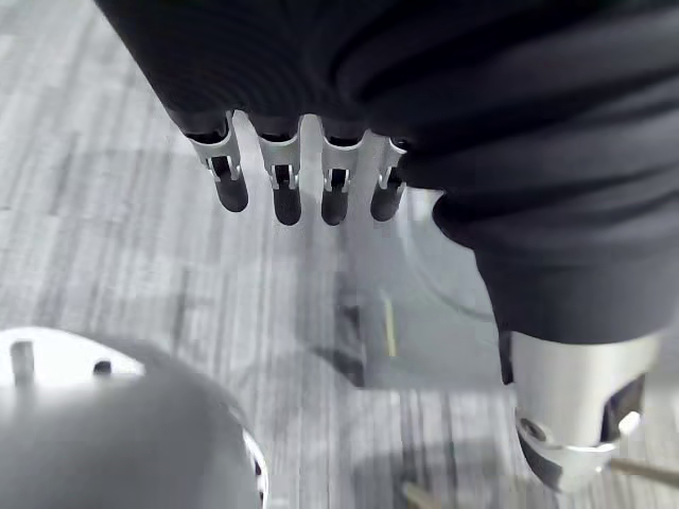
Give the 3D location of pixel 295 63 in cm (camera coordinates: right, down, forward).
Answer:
(-1.1, -4.2, 6.7)

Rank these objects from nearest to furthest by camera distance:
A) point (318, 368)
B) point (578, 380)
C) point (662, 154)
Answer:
point (662, 154) → point (578, 380) → point (318, 368)

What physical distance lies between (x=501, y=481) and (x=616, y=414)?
593 millimetres

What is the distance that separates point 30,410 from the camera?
0.664 feet

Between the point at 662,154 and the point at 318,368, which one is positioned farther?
the point at 318,368

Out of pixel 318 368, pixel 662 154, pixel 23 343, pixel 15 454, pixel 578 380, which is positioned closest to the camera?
pixel 662 154

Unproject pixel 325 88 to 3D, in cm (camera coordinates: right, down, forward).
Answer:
(-0.5, -3.9, 7.2)

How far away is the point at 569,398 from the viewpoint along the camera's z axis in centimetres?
8.3

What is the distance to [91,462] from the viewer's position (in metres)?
0.179

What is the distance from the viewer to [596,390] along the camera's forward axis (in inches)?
3.07

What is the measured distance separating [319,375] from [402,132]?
1.669 feet

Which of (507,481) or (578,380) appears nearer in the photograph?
(578,380)

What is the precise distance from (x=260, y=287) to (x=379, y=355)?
0.775ft

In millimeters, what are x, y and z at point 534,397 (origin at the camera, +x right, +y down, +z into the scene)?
(52, 37, 90)

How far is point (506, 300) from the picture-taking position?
0.079 metres

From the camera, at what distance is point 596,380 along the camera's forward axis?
0.076 metres

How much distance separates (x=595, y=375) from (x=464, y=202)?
0.052m

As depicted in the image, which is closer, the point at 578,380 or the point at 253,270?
the point at 578,380

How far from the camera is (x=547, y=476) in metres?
0.109

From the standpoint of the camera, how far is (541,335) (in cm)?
7.7

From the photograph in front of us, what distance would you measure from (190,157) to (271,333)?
358 millimetres

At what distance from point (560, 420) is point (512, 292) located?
4.4cm

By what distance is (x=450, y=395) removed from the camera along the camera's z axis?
22.12 inches
